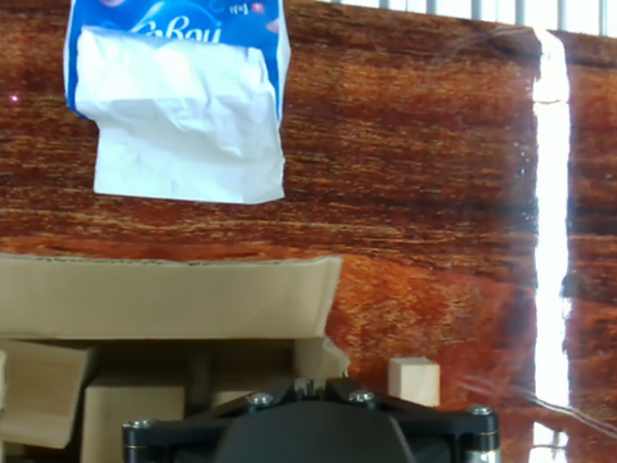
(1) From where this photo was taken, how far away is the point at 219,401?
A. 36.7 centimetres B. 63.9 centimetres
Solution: A
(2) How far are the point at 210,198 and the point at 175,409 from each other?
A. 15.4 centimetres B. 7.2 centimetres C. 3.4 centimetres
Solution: A
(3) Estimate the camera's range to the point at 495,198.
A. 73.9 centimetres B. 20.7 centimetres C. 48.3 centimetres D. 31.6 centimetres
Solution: C
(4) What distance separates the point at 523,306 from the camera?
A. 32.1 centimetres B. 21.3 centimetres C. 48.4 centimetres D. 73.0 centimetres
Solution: C
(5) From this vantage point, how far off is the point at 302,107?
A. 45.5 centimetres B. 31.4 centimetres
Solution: A
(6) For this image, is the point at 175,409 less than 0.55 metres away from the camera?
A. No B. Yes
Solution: B
